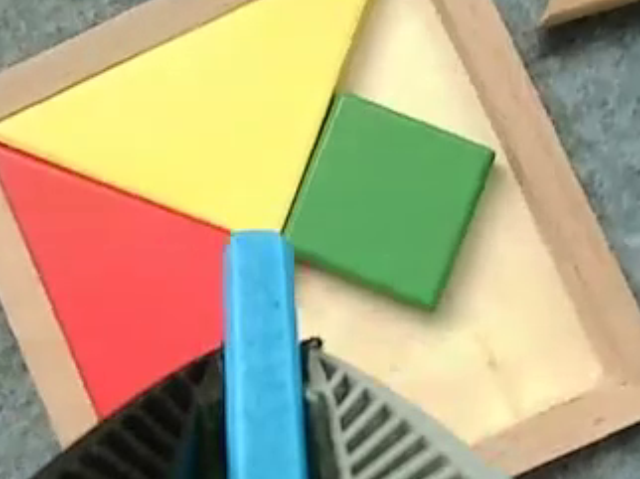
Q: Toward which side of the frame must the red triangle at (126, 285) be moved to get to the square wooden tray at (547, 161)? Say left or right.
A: right
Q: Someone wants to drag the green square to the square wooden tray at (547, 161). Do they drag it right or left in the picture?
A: right
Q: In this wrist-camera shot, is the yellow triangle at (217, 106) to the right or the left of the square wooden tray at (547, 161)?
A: left
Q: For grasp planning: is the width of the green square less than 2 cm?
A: no
